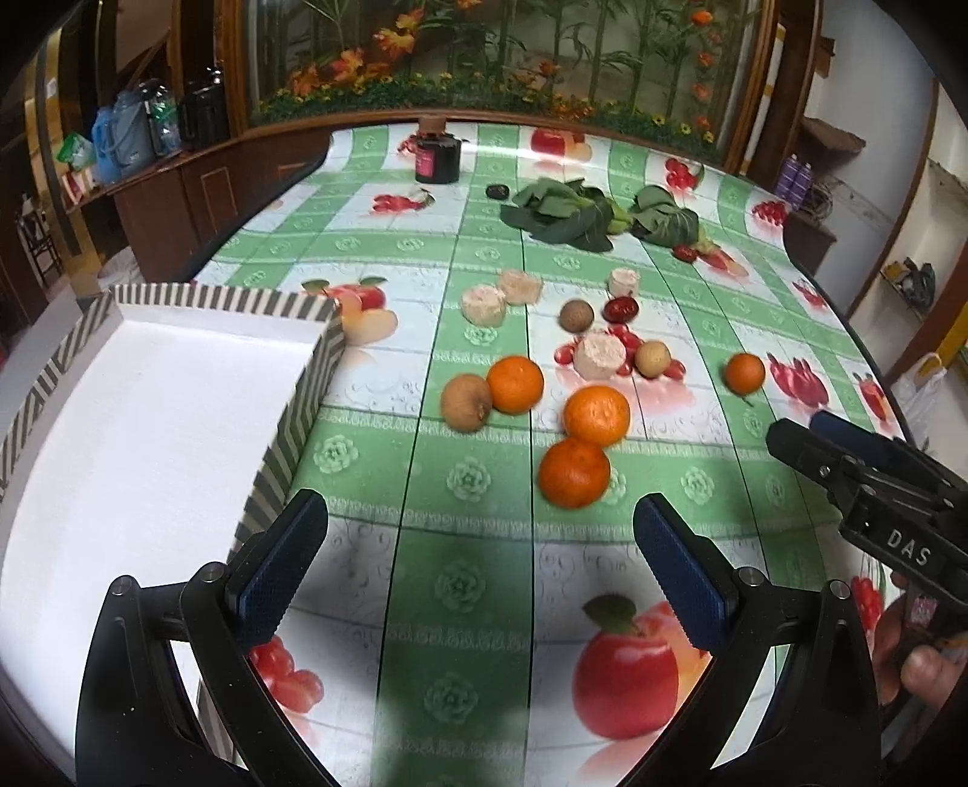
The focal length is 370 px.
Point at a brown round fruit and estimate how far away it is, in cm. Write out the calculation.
Position in the image: (465, 397)
Edge pixels: (466, 374), (466, 432)
Span in pixels = 432 - 374 = 58 px
Actual span ≈ 2.8 cm
Depth = focal length * actual span / span in pixels = 370 * 2.8 / 58 = 17.9 cm
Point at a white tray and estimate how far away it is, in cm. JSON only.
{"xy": [240, 356], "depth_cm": 19.7}
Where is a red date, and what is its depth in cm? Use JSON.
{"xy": [620, 310], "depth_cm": 24.3}
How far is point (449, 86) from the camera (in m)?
0.896
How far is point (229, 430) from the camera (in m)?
0.165
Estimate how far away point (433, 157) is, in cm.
37.5
